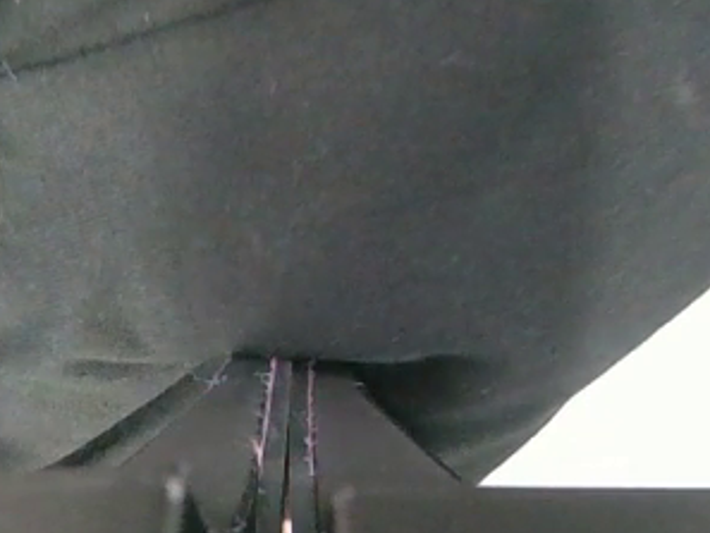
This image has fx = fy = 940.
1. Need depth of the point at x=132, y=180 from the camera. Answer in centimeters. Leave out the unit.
12.5
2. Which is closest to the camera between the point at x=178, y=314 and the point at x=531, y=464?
point at x=178, y=314
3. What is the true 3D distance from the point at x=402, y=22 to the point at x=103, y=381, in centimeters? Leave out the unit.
7.6
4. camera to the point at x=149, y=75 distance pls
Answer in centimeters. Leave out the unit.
11.8
